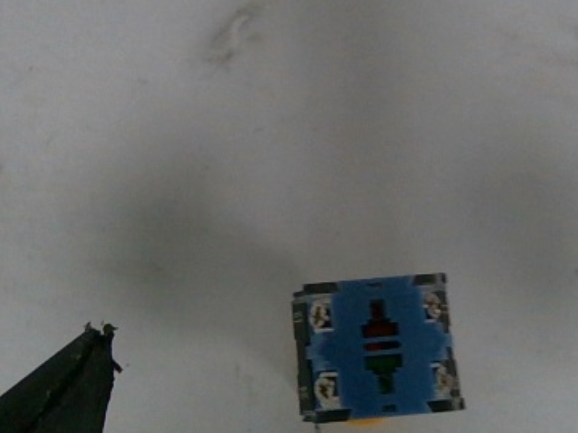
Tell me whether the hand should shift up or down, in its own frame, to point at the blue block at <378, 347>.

Move the gripper down.

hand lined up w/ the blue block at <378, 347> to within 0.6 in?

no

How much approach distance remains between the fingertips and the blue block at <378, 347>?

2.4 cm more.

